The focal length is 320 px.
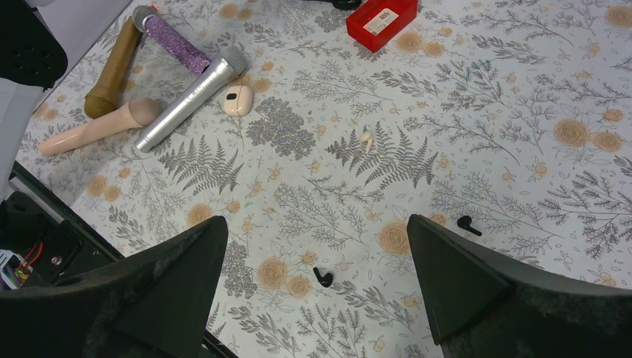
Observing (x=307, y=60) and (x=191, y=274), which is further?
(x=307, y=60)

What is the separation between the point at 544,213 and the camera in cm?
39.0

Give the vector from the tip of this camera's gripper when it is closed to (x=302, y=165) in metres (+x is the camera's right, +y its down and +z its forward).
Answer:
(-0.024, -0.044, 0.331)

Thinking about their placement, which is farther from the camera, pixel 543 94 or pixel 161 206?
pixel 161 206

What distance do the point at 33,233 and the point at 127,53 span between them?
0.359 meters

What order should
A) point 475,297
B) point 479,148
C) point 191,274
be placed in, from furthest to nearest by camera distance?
point 479,148
point 191,274
point 475,297

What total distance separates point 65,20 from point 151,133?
42.2cm

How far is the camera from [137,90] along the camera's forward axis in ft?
1.986

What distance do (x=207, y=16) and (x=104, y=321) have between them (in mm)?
695

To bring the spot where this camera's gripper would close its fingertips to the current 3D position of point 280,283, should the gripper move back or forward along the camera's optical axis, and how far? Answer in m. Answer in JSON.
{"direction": "forward", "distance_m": 0.279}

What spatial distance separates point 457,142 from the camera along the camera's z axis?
44.2 centimetres

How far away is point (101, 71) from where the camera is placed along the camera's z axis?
64.6cm

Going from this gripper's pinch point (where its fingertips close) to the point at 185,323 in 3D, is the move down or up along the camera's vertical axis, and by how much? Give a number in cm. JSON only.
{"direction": "down", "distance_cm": 2.7}

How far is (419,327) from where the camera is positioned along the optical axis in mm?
377

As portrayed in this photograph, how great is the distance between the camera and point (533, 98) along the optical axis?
0.441 meters

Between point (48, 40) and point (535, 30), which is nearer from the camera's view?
point (48, 40)

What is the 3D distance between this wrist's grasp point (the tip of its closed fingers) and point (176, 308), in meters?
0.070

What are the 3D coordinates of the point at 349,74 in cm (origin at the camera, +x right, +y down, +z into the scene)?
(4.9, -17.3, 51.6)

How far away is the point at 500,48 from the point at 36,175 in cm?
82.0

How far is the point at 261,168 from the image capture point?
0.492 metres

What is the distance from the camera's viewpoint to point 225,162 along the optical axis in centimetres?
51.0

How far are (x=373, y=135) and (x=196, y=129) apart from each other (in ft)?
0.976

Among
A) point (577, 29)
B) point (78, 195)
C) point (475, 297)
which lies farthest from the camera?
point (78, 195)

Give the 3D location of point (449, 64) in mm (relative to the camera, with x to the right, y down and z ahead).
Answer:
(197, -179, 486)

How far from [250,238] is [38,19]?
0.336m

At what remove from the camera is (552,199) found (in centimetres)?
39.3

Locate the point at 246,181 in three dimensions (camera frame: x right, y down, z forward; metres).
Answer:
(-0.111, -0.002, 0.491)
